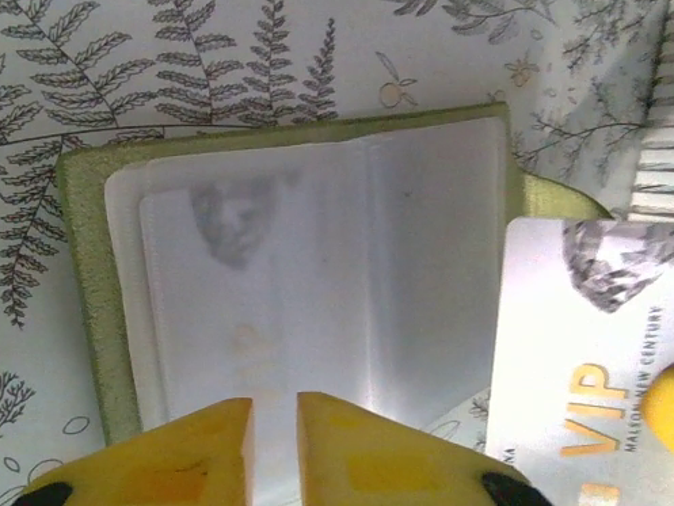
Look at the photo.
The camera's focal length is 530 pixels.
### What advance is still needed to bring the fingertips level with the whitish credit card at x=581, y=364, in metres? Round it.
0.03 metres from the fingertips.

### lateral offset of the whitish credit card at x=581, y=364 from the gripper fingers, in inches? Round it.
Roughly 3 inches right.

